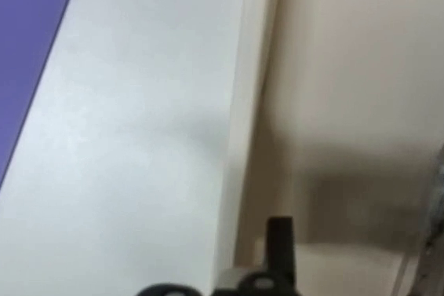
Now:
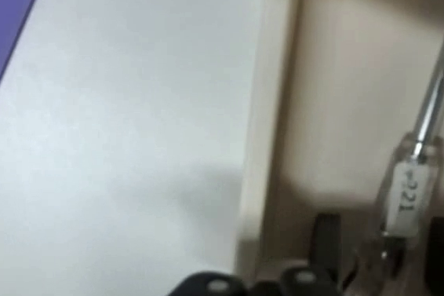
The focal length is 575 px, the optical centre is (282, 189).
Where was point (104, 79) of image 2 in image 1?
[140, 54]
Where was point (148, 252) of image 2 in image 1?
[186, 211]
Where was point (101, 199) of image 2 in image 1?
[141, 164]
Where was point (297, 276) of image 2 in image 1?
on the gripper
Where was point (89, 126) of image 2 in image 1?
[128, 97]
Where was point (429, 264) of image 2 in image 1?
on the gripper
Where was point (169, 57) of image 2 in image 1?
[198, 31]
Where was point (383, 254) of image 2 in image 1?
on the gripper
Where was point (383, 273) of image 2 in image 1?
on the gripper
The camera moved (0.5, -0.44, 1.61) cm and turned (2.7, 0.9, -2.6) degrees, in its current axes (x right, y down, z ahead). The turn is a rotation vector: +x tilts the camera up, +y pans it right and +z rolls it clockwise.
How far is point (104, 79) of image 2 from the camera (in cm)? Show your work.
In image 1: (140, 54)
Lens distortion: small
Corrected for the turn = (140, 54) rotated by (-2.7, -0.9, 2.6) degrees = (138, 75)
Parallax in x = 138 − 104 = 34 px
Pixels from centre = 138 − 282 = -144 px
Depth = (focal length × move right − pixels from centre × move ahead) / parallax = (575 × 0.5 − (-144) × 1.61) / 34 = (287.5 − (-231.84)) / 34 = 519.34 / 34 = 15.3 cm
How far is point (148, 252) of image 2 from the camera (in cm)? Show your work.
In image 1: (186, 211)
Lens distortion: small
Corrected for the turn = (186, 211) rotated by (-2.7, -0.9, 2.6) degrees = (175, 234)
Parallax in x = 175 − 148 = 27 px
Pixels from centre = 175 − 282 = -107 px
Depth = (focal length × move right − pixels from centre × move ahead) / parallax = (575 × 0.5 − (-107) × 1.61) / 27 = (287.5 − (-172.27)) / 27 = 459.77 / 27 = 17.0 cm
